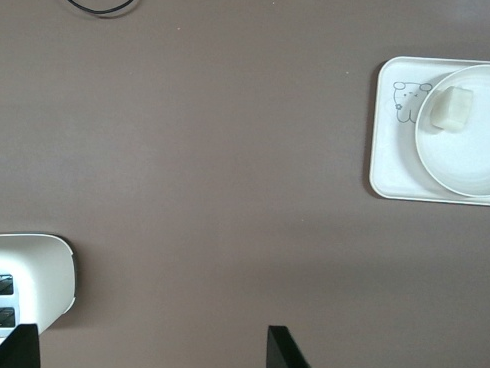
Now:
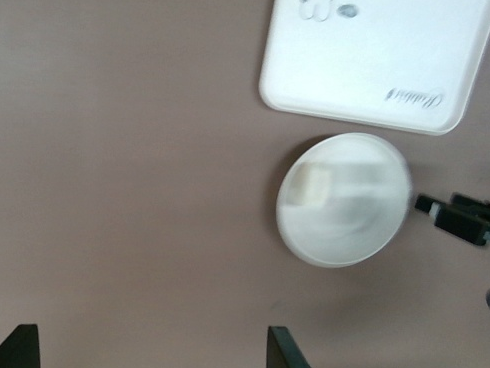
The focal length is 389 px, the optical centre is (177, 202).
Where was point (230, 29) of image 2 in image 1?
[338, 136]
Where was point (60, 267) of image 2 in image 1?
[198, 348]
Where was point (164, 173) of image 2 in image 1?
[289, 259]
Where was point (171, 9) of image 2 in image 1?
[288, 125]
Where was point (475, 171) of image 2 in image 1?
out of view
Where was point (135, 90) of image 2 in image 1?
[261, 190]
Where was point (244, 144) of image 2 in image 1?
[359, 230]
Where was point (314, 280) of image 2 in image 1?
[444, 359]
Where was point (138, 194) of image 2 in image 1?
[267, 278]
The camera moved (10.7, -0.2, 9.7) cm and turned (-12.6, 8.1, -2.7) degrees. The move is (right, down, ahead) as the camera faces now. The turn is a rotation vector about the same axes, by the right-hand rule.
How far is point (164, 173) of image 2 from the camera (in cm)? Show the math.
In image 1: (289, 259)
Lens distortion: small
Without the rotation = (289, 259) rotated by (12.6, -8.1, 2.7) degrees = (230, 176)
Parallax in x = 230 - 164 = 66 px
Pixels from centre = 230 - 177 = 53 px
Depth = (focal length * move right - pixels from centre * move ahead) / parallax = (389 * 10.7 - 53 * 9.7) / 66 = (4162.3 - 514.1) / 66 = 3648.2 / 66 = 55.3 cm
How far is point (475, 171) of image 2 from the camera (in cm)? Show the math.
In image 1: out of view, so can't triangulate
Depth by eye ~ 59.6 cm
